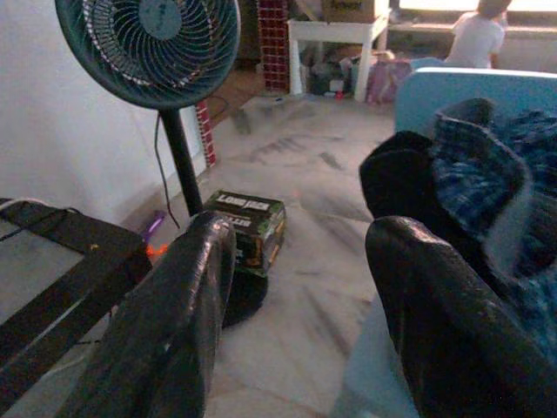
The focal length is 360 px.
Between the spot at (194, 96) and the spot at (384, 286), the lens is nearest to the spot at (384, 286).
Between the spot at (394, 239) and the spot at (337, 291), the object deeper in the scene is the spot at (337, 291).
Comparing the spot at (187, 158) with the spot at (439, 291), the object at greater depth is the spot at (187, 158).
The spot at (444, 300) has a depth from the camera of 6.3 cm.
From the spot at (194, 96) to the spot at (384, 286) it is 56.6 cm.
